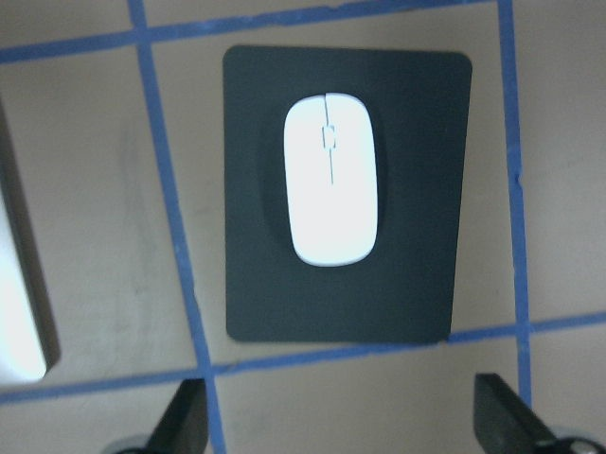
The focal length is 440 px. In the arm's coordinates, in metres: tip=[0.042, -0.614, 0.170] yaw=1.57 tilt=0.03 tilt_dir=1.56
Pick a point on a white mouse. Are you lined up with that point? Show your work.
White mouse: at (329, 142)
Where the gripper would land: (314, 277)
Gap right in the picture: about 0.011 m
Gap up in the picture: about 0.099 m
Picture right, in the arm's axes = (cos(yaw), sin(yaw)) = (cos(1.57), sin(1.57)) = (0.001, 1.000)
Picture up, in the arm's axes = (-sin(yaw), cos(yaw)) = (-1.000, 0.001)
Move = gap right * picture right + gap up * picture up = 0.011 * (0.001, 1.000) + 0.099 * (-1.000, 0.001) = (-0.099, 0.011) m
New position = tip + move = (0.042, -0.614) + (-0.099, 0.011) = (-0.057, -0.603) m
Length of the move = sqrt((-0.099)^2 + 0.011^2) = 0.100 m
Lined up (within 0.02 m)? 0.100 >= 0.02, so no
